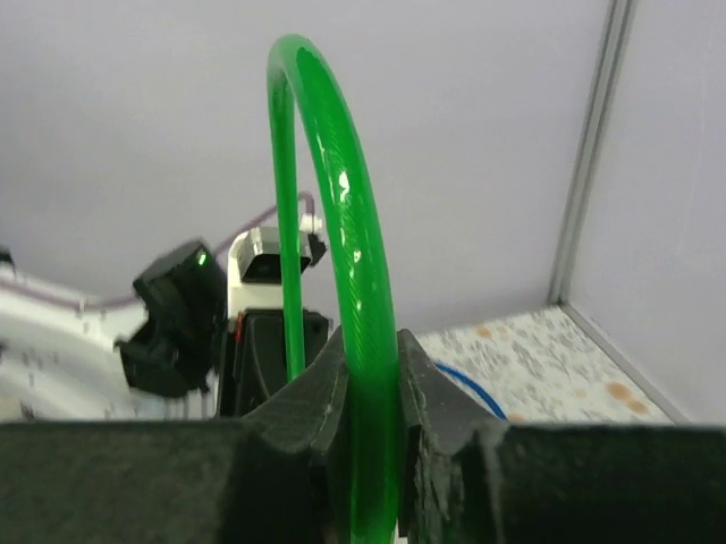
Quick one: how much further out is the surface at (614,60) than the surface at (242,315) in metres? 0.444
How far away from the viewer does the surface at (386,179) sit in metres? 0.821
So how far away from us is the surface at (372,107) in this picture in metres? 0.749
From the camera, how far is the surface at (425,190) in metres? 0.851
1 m — is the surface at (650,107) closer than that to the camera? Write 1 for yes and 0 for no. 1
Work out how far the surface at (472,84) is from the camera's viewpoint. Use metres. 0.770
